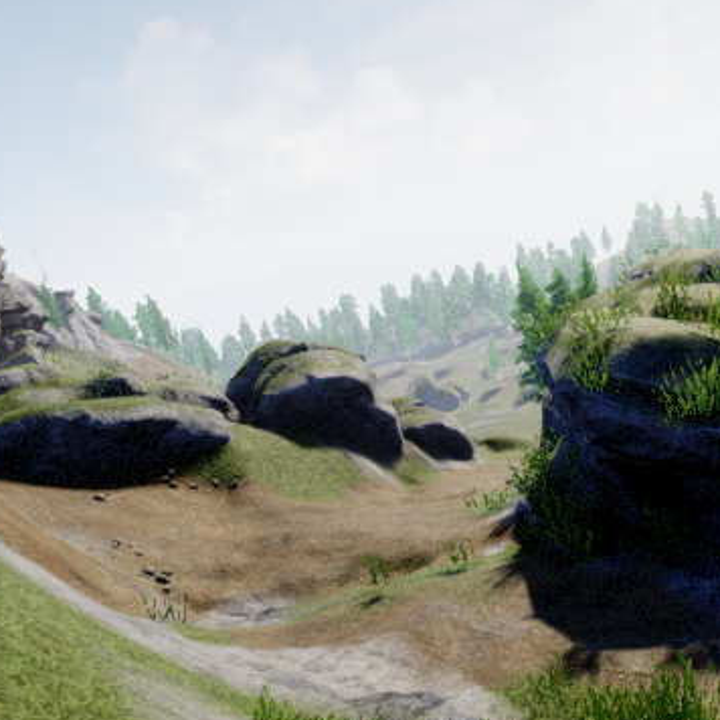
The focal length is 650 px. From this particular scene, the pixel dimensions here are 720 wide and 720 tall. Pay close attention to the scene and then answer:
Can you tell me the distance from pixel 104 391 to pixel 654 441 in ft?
58.8

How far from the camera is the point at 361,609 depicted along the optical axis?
981cm

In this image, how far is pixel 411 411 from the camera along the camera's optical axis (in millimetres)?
30121

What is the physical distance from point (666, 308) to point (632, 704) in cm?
923

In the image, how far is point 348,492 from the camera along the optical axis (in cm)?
2158

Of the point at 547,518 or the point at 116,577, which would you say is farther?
the point at 116,577

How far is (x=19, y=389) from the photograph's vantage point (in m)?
20.5

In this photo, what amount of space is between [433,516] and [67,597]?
35.0 feet

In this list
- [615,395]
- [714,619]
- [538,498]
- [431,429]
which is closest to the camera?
[714,619]

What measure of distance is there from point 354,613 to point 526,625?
304cm

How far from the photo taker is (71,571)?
11.7 m

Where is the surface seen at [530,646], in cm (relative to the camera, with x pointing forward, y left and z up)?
(713, -203, -342)

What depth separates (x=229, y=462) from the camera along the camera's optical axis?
20443mm

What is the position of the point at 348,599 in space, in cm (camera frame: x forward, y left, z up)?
(1134, 18, -440)

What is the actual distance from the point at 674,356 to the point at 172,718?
745cm

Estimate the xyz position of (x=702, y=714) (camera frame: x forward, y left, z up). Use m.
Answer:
(5.13, -3.06, -3.17)

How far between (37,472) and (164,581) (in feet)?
21.7

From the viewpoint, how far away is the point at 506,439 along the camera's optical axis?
114 feet

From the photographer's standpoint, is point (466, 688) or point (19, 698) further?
point (466, 688)

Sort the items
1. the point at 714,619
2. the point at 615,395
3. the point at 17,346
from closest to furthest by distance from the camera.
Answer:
the point at 714,619 < the point at 615,395 < the point at 17,346

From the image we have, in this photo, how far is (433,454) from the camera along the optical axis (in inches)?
1126

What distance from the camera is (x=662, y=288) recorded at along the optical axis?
12.8m
